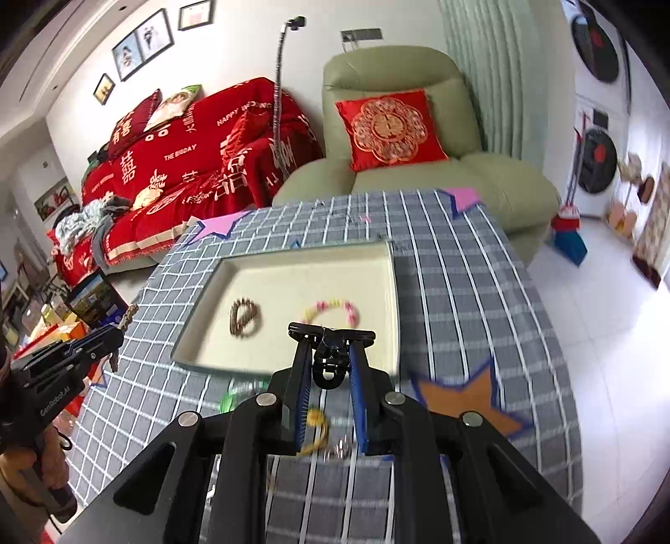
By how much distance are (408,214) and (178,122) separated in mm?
1761

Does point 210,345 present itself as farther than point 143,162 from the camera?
No

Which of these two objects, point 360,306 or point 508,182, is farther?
point 508,182

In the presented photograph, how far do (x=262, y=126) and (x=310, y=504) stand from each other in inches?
55.15

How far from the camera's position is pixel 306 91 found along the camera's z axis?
1.312 m

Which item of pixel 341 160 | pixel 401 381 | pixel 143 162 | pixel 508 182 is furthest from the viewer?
pixel 143 162

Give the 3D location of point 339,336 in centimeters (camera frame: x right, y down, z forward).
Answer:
(0.6, 2.5, 12.6)

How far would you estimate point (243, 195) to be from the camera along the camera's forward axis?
38.14 inches

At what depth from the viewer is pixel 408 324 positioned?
0.992 feet

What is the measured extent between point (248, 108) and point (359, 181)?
97.5cm

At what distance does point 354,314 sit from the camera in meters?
0.321

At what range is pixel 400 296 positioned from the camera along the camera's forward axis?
1.096 feet

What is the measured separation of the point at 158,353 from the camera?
0.344 meters

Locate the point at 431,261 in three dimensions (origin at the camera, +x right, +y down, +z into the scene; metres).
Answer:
(0.159, -0.037, 0.371)

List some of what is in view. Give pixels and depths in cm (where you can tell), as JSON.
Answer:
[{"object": "green ring", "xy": [235, 397]}, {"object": "yellow cord", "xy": [315, 418]}, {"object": "brown bracelet", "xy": [245, 317]}, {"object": "tray", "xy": [389, 293]}, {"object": "small black clip", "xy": [330, 364], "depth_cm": 11.5}]

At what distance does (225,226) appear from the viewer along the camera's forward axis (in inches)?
23.67

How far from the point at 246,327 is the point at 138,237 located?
138.4 centimetres

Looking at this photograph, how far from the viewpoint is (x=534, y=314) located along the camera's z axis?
10.25 inches
